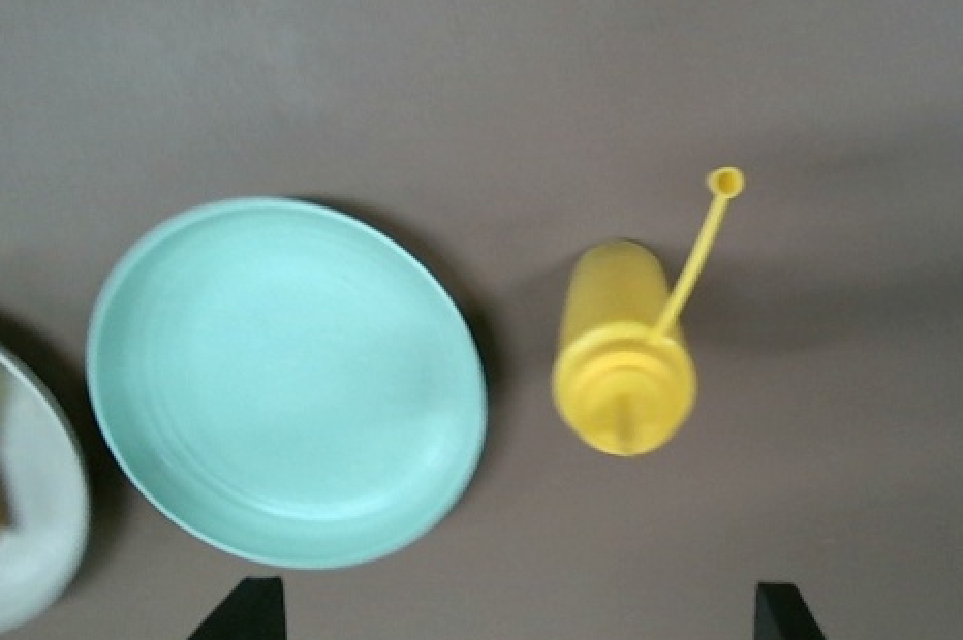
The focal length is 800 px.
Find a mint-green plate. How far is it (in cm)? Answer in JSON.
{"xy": [282, 382], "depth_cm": 41.8}
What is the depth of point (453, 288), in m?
0.408
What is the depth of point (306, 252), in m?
0.395
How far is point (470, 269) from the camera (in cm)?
40.5
